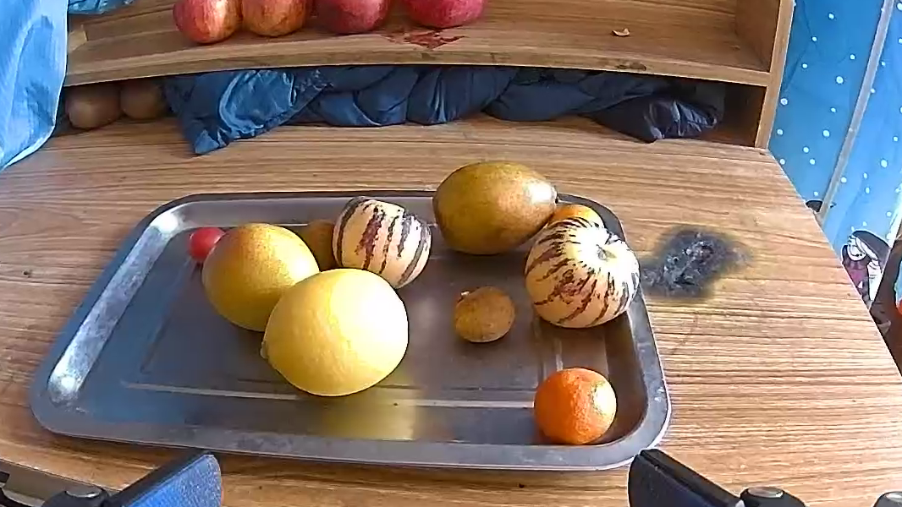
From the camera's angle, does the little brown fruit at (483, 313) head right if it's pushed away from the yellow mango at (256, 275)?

Yes

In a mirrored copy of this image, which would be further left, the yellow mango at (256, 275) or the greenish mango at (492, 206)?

The greenish mango

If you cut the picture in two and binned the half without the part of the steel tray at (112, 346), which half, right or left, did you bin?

Right

